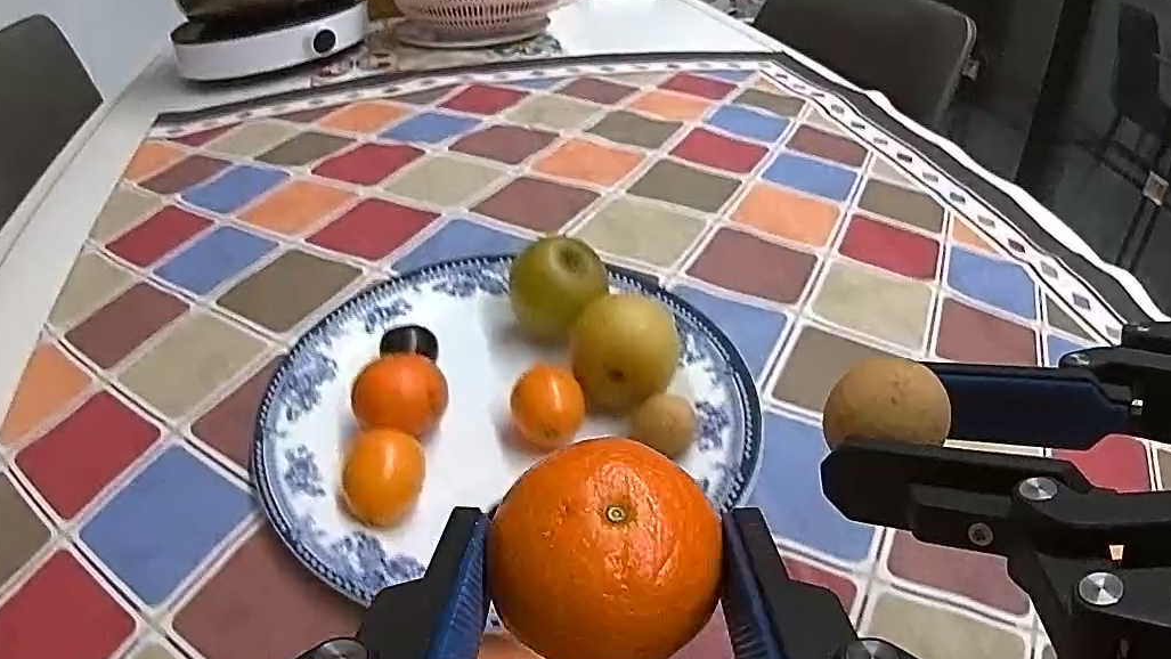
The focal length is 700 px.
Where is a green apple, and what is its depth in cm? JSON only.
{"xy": [558, 276], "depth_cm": 31.7}
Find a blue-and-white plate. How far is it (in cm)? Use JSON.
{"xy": [463, 297], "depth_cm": 35.8}
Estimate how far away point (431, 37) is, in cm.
73.0
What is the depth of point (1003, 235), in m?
0.47
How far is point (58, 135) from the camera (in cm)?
68.2
